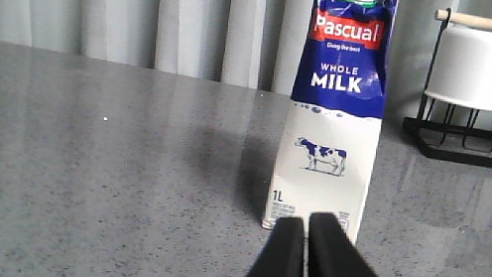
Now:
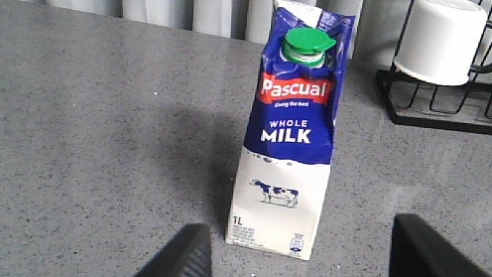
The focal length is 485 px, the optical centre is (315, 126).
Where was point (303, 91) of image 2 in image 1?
[354, 35]
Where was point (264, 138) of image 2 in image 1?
[314, 82]
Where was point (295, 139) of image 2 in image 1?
[345, 88]
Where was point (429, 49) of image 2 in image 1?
[461, 73]
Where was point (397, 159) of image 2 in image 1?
[435, 182]
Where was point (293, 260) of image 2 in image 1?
hidden
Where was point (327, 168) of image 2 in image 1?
[379, 123]
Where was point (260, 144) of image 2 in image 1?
[309, 92]
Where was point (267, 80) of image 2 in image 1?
[320, 17]
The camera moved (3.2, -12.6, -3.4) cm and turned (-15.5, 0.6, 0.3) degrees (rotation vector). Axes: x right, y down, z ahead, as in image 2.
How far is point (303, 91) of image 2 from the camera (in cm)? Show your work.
In image 1: (354, 35)
Lens distortion: small
With the camera's turn undone = (354, 35) rotated by (15.5, -0.6, -0.3) degrees = (351, -112)
Parallax in y = -112 − 91 = -203 px
Pixels from centre = -112 − 126 = -238 px
Depth = (focal length × move down − pixels from centre × move ahead) / parallax = (485 × (-12.6) − (-238) × (-3.4)) / (-203) = (-6111 − 809.2) / (-203) = -6920.2 / (-203) = 34.1 cm
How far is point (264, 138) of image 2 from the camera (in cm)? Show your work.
In image 1: (314, 82)
Lens distortion: small
With the camera's turn undone = (314, 82) rotated by (15.5, -0.6, -0.3) degrees = (308, -57)
Parallax in y = -57 − 138 = -195 px
Pixels from centre = -57 − 126 = -183 px
Depth = (focal length × move down − pixels from centre × move ahead) / parallax = (485 × (-12.6) − (-183) × (-3.4)) / (-195) = (-6111 − 622.2) / (-195) = -6733.2 / (-195) = 34.5 cm
